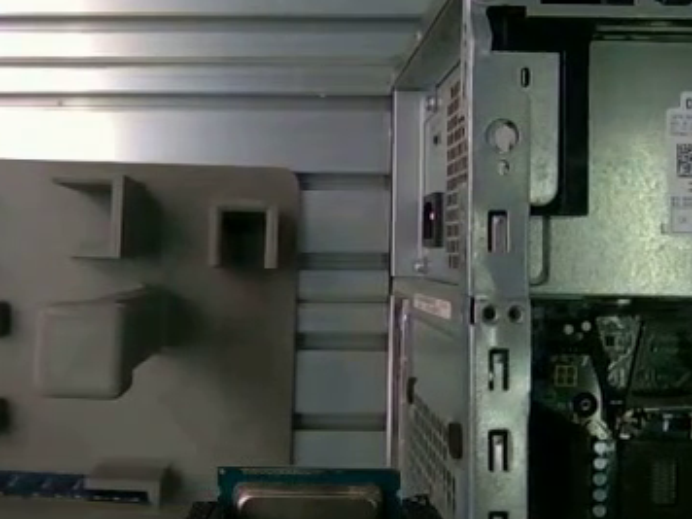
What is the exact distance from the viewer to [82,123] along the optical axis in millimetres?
376

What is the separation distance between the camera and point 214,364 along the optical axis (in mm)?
376

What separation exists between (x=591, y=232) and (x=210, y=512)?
0.466 ft

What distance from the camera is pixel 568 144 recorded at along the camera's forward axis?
220mm

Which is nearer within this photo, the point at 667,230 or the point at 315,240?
the point at 667,230

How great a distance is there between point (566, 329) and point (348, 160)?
13.1 centimetres

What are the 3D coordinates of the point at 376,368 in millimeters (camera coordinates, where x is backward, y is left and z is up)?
(-387, -14, -54)

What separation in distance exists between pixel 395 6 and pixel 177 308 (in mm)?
187

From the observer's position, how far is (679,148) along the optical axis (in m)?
0.23

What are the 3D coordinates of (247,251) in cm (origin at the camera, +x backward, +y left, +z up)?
(-36.6, 4.7, 0.4)

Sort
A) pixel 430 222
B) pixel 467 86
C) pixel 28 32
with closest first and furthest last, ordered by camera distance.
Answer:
pixel 467 86 < pixel 430 222 < pixel 28 32

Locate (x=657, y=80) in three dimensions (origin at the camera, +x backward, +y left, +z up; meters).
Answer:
(-0.233, -0.091, 0.053)

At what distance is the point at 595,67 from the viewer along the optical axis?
0.23 m

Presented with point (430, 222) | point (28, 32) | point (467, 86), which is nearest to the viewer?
point (467, 86)

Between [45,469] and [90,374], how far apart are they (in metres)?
0.17

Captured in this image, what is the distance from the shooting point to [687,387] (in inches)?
14.95

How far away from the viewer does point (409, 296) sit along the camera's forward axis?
323 mm

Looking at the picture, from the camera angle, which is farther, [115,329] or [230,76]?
[230,76]

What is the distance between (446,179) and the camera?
1.068 feet

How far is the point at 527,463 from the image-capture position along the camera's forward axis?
0.22 meters

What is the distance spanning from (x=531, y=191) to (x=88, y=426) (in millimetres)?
255

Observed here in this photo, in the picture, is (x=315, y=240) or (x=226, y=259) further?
(x=315, y=240)

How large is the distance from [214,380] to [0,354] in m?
0.11
